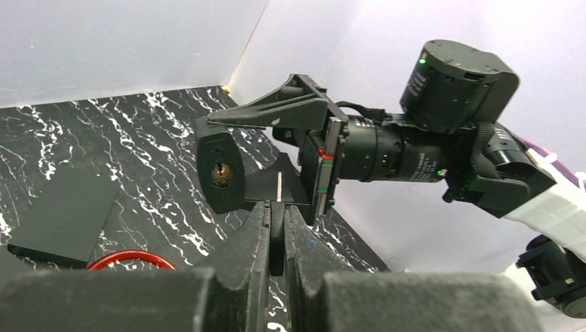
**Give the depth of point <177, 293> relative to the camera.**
~32 millimetres

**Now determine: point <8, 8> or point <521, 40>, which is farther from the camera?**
point <521, 40>

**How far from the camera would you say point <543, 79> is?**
~627 millimetres

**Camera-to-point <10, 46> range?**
~530 millimetres

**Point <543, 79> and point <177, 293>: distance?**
~777 millimetres

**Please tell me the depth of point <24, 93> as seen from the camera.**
~598 millimetres

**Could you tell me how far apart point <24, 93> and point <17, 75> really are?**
~38 millimetres

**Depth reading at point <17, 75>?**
~571 millimetres

